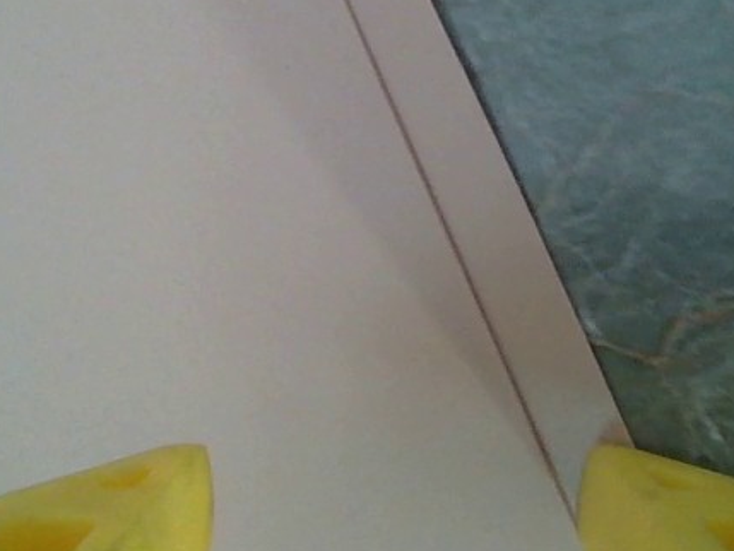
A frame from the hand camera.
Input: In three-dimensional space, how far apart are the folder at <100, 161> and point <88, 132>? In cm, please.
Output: Roughly 0.7 cm
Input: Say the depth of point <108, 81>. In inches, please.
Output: Roughly 5.3 in
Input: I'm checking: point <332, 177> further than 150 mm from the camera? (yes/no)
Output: No
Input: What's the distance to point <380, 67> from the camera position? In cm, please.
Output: Roughly 9.6 cm
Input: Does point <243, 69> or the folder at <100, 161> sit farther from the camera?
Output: The folder at <100, 161>
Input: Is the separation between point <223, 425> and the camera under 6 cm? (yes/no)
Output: No
